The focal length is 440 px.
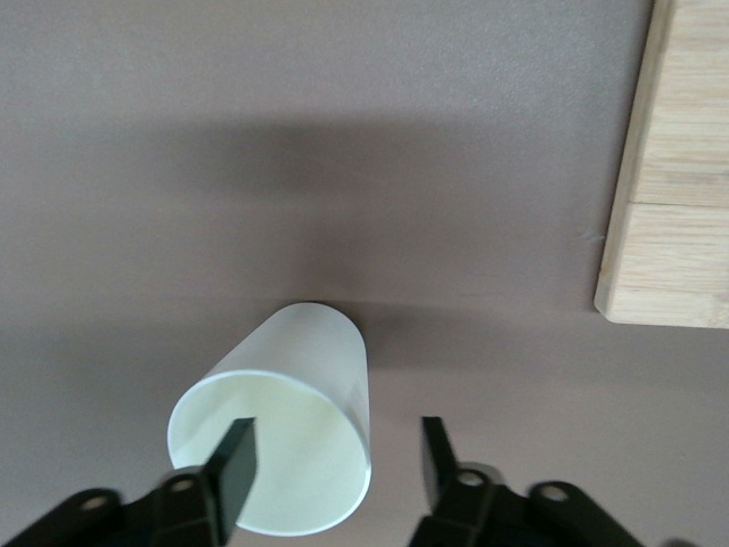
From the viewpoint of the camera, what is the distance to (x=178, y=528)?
89 millimetres

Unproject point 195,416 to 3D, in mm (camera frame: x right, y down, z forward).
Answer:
(-66, 54, 168)

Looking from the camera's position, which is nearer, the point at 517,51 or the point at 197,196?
the point at 517,51

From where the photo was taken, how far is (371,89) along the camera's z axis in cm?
18.4

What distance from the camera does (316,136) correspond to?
19.3 centimetres

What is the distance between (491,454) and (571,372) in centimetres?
6.5

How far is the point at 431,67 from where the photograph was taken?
179 millimetres

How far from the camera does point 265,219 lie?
208mm

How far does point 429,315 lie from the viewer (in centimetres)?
21.8

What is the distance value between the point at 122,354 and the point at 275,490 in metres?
0.123

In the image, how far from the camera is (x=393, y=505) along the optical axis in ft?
0.867

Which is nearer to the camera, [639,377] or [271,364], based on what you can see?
[271,364]

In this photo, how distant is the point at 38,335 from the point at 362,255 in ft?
0.623

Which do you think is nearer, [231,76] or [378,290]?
[231,76]

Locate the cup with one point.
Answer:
(289, 382)

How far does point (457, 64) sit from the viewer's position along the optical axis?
0.582 ft

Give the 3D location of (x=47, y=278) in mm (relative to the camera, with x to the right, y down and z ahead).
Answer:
(-169, 2, 230)

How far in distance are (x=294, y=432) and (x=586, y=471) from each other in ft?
0.537
